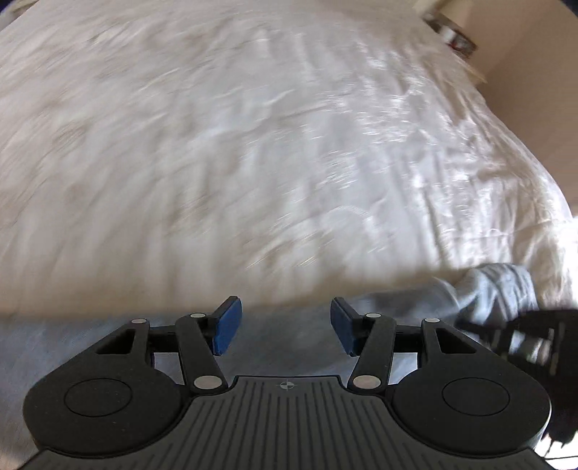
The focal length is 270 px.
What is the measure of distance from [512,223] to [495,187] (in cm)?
8.1

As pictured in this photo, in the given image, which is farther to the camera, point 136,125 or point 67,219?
point 136,125

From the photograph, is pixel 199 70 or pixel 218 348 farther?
pixel 199 70

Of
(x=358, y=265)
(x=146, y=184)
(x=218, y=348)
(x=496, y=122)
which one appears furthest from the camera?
(x=496, y=122)

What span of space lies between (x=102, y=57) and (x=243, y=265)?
0.387m

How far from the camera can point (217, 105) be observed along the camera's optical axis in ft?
0.943

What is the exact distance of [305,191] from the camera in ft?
0.920

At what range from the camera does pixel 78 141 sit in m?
0.210

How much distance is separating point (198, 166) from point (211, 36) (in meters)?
0.291

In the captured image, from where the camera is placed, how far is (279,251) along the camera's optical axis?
246 millimetres

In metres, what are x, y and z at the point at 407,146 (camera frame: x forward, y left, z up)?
(0.386, -0.186, 0.154)

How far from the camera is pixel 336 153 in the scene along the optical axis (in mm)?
319

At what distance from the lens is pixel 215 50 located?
33.0 centimetres

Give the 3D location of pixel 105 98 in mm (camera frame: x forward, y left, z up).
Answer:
(239, 229, 177)

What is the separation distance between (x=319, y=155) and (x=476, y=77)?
5.839ft

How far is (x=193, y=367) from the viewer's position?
2.64 inches

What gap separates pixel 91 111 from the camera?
227 mm

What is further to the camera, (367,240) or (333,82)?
(333,82)

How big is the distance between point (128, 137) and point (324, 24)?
0.568 m

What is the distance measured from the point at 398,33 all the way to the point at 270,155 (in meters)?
0.905

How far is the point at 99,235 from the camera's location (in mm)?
194

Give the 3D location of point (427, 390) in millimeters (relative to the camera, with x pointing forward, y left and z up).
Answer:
(54, -34, -37)

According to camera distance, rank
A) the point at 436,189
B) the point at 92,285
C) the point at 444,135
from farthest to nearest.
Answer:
1. the point at 444,135
2. the point at 436,189
3. the point at 92,285
